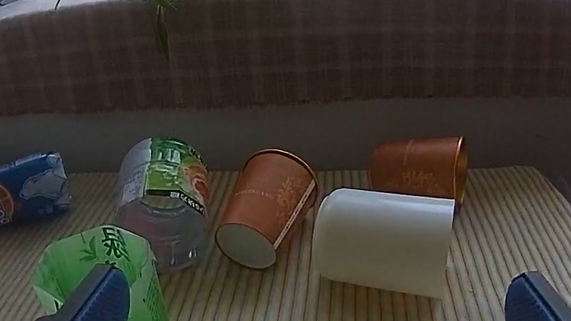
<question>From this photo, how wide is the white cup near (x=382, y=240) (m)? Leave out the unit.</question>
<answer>0.096</answer>
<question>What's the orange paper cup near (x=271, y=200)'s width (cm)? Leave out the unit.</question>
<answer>5.6</answer>
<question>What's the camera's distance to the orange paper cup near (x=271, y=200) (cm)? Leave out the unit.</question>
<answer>36.0</answer>
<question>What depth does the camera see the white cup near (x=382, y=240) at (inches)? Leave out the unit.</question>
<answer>12.1</answer>
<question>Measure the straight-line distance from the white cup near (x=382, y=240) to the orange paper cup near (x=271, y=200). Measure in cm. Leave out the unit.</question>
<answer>9.9</answer>
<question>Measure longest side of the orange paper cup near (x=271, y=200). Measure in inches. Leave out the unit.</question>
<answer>4.1</answer>
